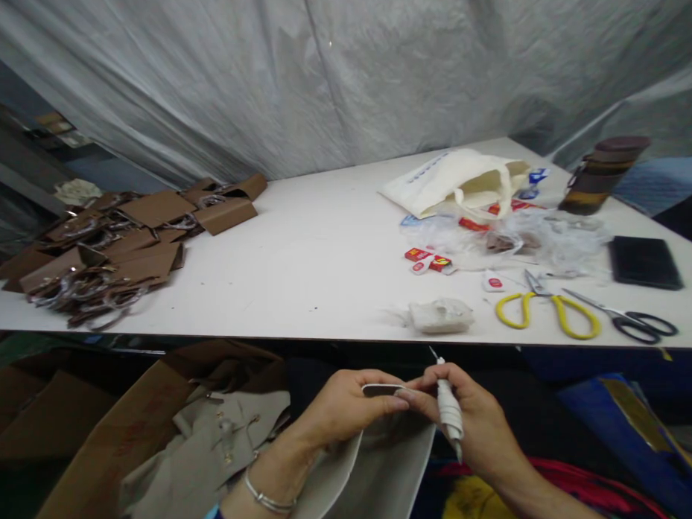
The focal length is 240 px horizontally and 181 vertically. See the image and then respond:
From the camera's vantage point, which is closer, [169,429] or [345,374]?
[345,374]

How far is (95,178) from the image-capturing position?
1.439 metres

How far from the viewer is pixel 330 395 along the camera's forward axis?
0.921 ft

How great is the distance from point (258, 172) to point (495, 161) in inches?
47.57

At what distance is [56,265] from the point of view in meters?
0.752

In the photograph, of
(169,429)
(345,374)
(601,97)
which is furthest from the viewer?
(601,97)

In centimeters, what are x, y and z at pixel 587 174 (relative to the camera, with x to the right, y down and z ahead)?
(53.6, -25.2, 56.1)

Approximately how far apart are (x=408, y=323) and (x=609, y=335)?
295 millimetres

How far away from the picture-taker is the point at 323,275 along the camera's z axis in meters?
0.623

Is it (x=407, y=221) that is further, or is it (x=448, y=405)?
(x=407, y=221)

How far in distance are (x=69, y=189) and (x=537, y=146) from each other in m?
2.696

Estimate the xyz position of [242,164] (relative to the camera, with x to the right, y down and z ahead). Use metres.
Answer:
(-0.626, -0.761, 1.391)

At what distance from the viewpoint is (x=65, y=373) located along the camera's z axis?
3.299 ft

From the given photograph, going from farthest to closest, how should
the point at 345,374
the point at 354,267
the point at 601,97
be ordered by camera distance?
the point at 601,97
the point at 354,267
the point at 345,374

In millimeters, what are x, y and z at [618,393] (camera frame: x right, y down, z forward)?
(431, 283, 400)

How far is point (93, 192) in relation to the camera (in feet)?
4.813

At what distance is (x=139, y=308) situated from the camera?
0.679 metres

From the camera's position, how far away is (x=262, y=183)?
1328mm

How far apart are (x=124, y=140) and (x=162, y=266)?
119.5 cm

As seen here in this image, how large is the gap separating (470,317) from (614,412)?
287 millimetres

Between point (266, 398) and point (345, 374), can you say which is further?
point (266, 398)

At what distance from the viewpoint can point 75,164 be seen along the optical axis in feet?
4.524

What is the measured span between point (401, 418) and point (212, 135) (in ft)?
5.406
